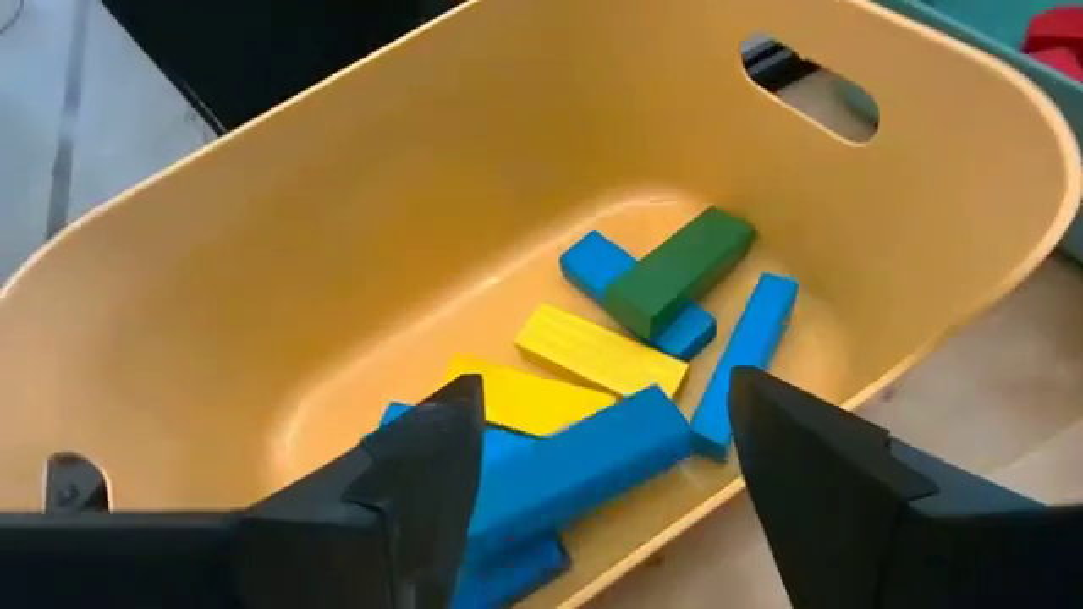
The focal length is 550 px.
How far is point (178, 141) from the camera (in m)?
1.925
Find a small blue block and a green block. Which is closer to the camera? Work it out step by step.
Small blue block: pixel (581, 466), depth ≈ 18.8 cm
Green block: pixel (679, 271), depth ≈ 23.3 cm
Depths: 18.8 < 23.3
Answer: small blue block
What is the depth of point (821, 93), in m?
0.303
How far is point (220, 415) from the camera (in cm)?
23.6
